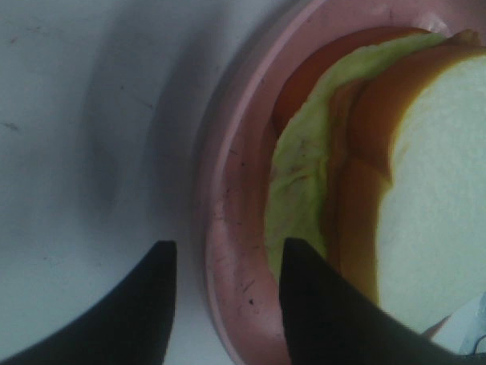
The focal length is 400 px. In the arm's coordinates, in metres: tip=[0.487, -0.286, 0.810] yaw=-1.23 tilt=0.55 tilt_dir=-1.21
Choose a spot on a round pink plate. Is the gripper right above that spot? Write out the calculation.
Round pink plate: at (229, 188)
Where the gripper would land: (161, 204)
Error right in the picture ~ 0.027 m
Error up in the picture ~ 0.004 m
Picture right, in the arm's axes = (cos(yaw), sin(yaw)) = (cos(-1.23), sin(-1.23)) = (0.334, -0.942)
Picture up, in the arm's axes = (-sin(yaw), cos(yaw)) = (0.942, 0.334)
Move = error right * picture right + error up * picture up = 0.027 * (0.334, -0.942) + 0.004 * (0.942, 0.334) = (0.013, -0.024) m
New position = tip + move = (0.487, -0.286) + (0.013, -0.024) = (0.500, -0.310) m
Distance to move = sqrt(0.013**2 + (-0.024)**2) = 0.027 m
Lined up (within 0.02 m)? 0.027 >= 0.02, so no
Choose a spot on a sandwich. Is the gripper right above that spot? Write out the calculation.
Sandwich: at (423, 188)
Where the gripper would land: (161, 204)
Error right in the picture ~ 0.089 m
Error up in the picture ~ 0.008 m
Picture right, in the arm's axes = (cos(yaw), sin(yaw)) = (cos(-1.23), sin(-1.23)) = (0.334, -0.942)
Picture up, in the arm's axes = (-sin(yaw), cos(yaw)) = (0.942, 0.334)
Move = error right * picture right + error up * picture up = 0.089 * (0.334, -0.942) + 0.008 * (0.942, 0.334) = (0.037, -0.081) m
New position = tip + move = (0.487, -0.286) + (0.037, -0.081) = (0.524, -0.367) m
Distance to move = sqrt(0.037**2 + (-0.081)**2) = 0.089 m
Lined up (within 0.02 m)? 0.089 >= 0.02, so no
